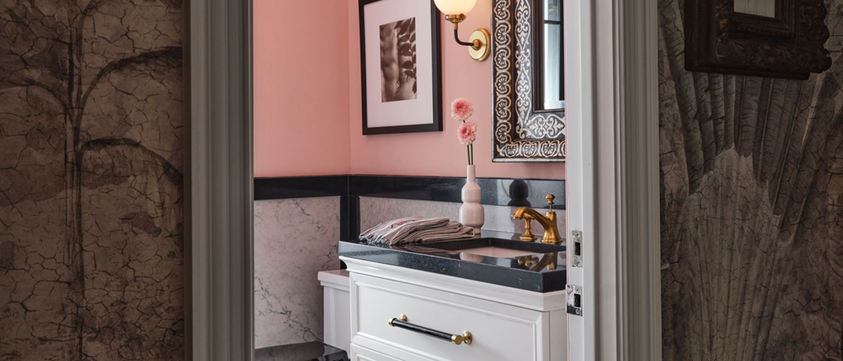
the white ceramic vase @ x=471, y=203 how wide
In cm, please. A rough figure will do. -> 6 cm.
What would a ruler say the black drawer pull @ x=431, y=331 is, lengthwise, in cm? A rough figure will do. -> 21 cm.
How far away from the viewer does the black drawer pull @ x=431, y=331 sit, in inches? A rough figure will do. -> 110 in.
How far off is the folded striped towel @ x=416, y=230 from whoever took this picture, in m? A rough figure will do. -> 3.06 m.
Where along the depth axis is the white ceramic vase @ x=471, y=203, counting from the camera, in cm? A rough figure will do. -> 321 cm.
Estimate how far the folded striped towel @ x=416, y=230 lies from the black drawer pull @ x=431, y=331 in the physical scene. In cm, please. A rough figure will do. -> 35 cm.
